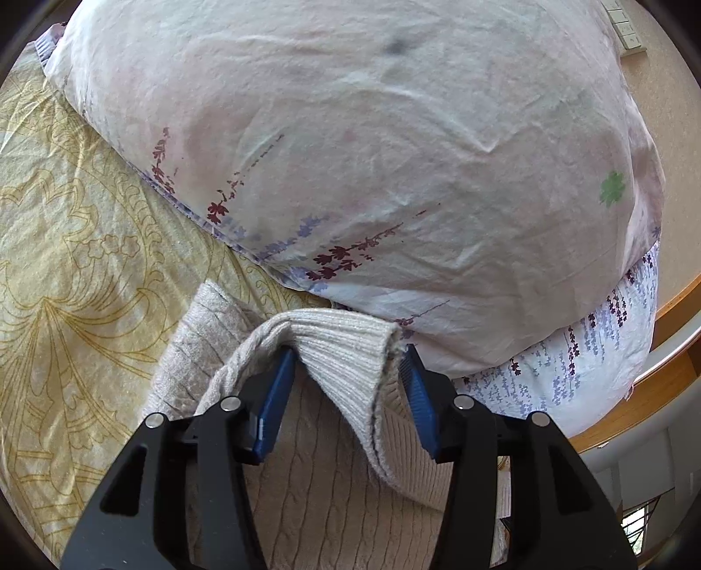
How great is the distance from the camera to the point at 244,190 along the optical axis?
99 mm

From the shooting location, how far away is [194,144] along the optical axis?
82 millimetres

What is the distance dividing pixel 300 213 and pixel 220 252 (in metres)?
0.06

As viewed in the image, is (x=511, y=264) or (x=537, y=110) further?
(x=511, y=264)

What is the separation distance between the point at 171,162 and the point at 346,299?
0.376 feet

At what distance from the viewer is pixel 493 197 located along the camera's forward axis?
0.09 m

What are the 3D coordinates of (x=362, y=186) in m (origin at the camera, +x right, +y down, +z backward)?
(0.005, -0.036, -0.092)

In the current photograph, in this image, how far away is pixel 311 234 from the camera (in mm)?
115

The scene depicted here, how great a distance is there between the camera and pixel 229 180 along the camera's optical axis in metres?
0.10

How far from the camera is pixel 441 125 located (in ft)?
0.23

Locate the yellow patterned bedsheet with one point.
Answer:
(79, 263)

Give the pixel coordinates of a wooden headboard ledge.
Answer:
(657, 395)

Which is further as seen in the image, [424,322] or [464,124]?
[424,322]

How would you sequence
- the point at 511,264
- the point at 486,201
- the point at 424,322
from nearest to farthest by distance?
the point at 486,201 < the point at 511,264 < the point at 424,322

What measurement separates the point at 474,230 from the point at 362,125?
0.197 ft

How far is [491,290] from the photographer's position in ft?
0.42

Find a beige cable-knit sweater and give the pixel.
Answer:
(316, 496)

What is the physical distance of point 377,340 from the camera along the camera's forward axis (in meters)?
0.10

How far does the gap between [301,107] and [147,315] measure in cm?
10.5

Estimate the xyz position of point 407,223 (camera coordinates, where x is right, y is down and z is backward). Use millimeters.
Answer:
(23, -24, -102)
